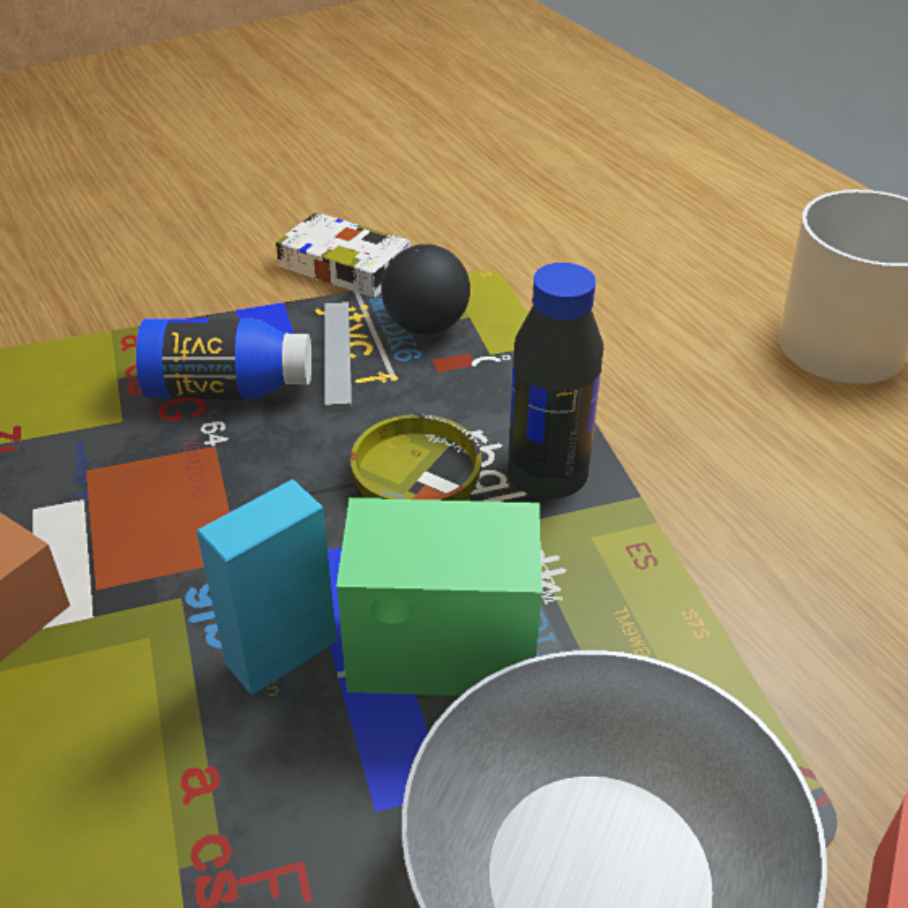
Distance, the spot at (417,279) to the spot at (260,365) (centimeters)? 11.2
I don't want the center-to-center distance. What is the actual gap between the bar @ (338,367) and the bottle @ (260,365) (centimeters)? 0.9
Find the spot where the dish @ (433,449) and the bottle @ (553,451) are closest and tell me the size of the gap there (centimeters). 1.5
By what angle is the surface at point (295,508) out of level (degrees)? 1
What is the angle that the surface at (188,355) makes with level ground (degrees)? 49
